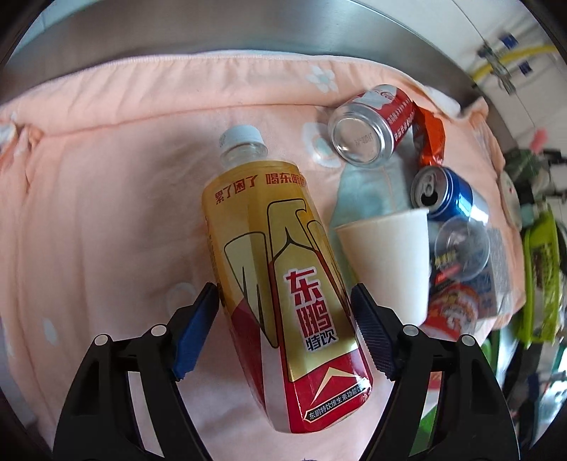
Guess how far the spot at <441, 298> is from the lens. (in metres)

0.164

Guess how far the spot at <464, 166> is from the lens. (in metres)

0.305

Guess how far the spot at <454, 220> is from the lens. (in metres)

0.178

